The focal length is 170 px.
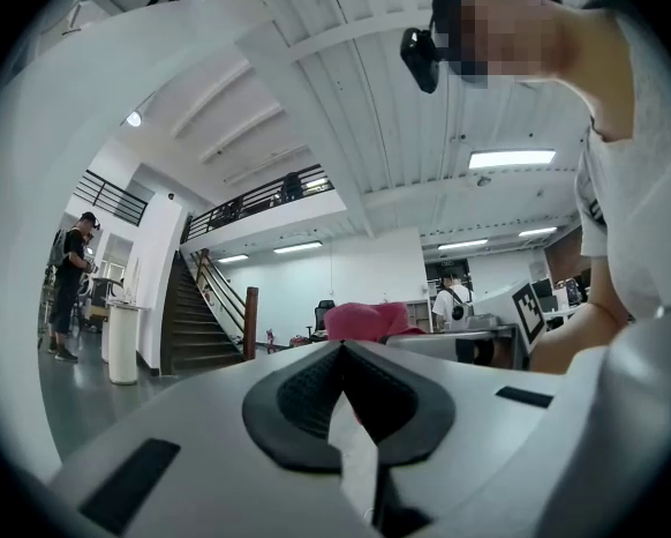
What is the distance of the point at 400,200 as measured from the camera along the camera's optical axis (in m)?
2.452

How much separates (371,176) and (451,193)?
1.397m

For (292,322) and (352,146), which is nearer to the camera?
(352,146)

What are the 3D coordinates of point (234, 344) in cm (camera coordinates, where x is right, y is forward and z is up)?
(-191.5, 292.9, -143.7)

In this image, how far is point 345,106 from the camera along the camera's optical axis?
1.293 m

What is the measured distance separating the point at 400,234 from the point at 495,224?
8.667 feet

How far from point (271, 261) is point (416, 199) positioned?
377.2 cm

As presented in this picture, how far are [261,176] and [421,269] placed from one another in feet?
17.952

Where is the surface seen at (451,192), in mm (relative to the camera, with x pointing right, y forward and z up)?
(1770, 2207, 1174)

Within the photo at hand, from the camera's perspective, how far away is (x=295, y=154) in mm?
4490

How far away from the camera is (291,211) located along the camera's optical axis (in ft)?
10.038

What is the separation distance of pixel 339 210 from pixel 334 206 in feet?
0.397

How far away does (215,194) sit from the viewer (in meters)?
5.508

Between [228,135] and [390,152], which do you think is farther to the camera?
[228,135]

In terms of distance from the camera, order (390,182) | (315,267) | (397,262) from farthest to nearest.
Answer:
1. (315,267)
2. (397,262)
3. (390,182)

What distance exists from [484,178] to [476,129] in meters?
0.625

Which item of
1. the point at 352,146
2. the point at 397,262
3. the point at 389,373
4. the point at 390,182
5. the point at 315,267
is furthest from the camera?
the point at 315,267

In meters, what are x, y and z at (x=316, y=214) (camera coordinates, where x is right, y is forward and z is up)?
(-0.324, 2.828, 0.919)

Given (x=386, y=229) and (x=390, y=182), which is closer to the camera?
(x=390, y=182)

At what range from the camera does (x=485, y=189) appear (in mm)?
2246

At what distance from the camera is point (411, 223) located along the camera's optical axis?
11.450ft

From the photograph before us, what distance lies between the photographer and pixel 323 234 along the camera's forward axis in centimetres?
398.2

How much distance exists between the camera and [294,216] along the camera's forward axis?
3008 millimetres
